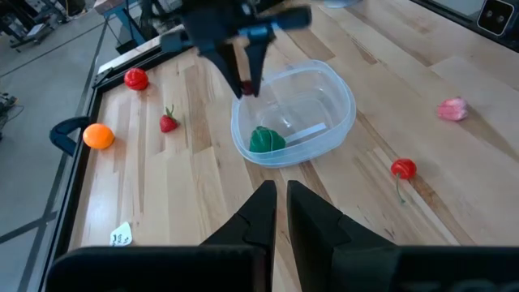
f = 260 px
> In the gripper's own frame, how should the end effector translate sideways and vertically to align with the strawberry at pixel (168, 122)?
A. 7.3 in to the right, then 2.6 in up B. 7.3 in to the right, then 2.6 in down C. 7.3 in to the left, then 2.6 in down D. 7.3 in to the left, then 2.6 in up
C
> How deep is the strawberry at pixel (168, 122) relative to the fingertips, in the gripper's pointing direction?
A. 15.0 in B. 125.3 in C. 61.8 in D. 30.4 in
A
